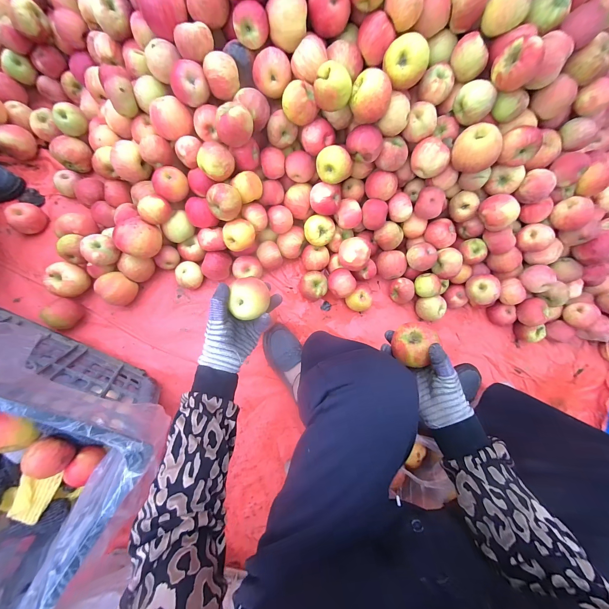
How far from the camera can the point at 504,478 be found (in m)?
0.34

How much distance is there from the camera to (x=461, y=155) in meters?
0.56

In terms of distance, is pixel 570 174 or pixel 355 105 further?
pixel 570 174

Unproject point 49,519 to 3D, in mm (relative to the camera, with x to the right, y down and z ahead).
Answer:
(-474, 400, 498)

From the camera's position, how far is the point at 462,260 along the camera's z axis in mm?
696

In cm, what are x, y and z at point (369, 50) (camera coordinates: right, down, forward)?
(12.5, -48.7, 51.3)

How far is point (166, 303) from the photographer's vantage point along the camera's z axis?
2.227 feet

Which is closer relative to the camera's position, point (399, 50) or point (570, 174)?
point (399, 50)

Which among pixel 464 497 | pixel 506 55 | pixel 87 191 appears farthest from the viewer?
pixel 87 191

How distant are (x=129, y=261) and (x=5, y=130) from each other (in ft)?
1.43

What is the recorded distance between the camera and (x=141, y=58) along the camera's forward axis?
1.775 ft

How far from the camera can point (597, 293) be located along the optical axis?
729 millimetres

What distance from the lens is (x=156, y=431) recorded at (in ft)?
1.40

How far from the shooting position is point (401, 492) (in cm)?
66.1

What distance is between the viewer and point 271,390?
0.68 metres

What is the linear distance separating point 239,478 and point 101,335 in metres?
0.48

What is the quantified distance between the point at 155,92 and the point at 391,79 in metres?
0.47

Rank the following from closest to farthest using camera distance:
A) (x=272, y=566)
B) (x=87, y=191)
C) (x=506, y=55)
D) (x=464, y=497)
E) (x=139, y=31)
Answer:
(x=272, y=566) < (x=464, y=497) < (x=506, y=55) < (x=139, y=31) < (x=87, y=191)

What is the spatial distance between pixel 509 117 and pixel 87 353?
101.2 cm

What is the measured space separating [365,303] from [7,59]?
104.2 cm

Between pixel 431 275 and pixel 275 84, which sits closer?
pixel 275 84

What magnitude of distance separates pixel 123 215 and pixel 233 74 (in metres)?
0.39

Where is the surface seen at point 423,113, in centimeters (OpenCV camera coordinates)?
(24.2, -39.0, 54.4)
